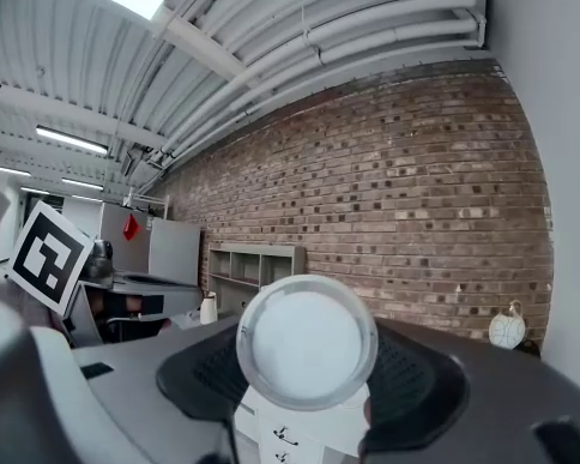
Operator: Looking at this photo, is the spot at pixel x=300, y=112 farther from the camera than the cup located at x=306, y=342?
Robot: Yes
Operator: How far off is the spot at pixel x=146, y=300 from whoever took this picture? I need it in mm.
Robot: 144 millimeters
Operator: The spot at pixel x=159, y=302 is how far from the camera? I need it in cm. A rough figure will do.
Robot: 16 centimeters
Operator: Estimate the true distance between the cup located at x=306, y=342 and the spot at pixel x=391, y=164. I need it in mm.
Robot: 1007 millimeters
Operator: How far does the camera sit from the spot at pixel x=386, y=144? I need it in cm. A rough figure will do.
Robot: 85 centimeters
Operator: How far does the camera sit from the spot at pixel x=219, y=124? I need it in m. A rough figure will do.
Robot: 1.60 meters
